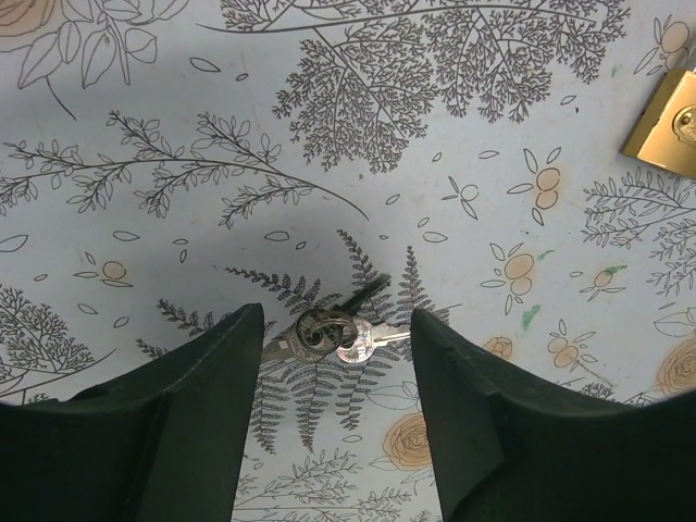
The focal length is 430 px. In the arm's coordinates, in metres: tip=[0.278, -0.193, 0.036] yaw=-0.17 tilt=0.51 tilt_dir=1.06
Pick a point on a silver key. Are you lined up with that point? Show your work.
Silver key: pixel (373, 336)
Spot straight below the gripper: (327, 292)
Gap right in the image ≈ 0.019 m
Gap up in the image ≈ -0.022 m
Image right, in the arm's axes = (cos(yaw), sin(yaw)) = (cos(-0.17), sin(-0.17)) = (0.986, -0.169)
Image up, in the arm's axes = (-sin(yaw), cos(yaw)) = (0.169, 0.986)
Move = gap right × image right + gap up × image up = 0.019 × (0.986, -0.169) + (-0.022) × (0.169, 0.986) = (0.015, -0.025) m
Goal = tip + move = (0.278, -0.193) + (0.015, -0.025) = (0.293, -0.218) m
Length of the move = √(0.015² + (-0.025)²) = 0.029 m
Lined up (within 0.02 m)? 0.029 ≥ 0.02, so no
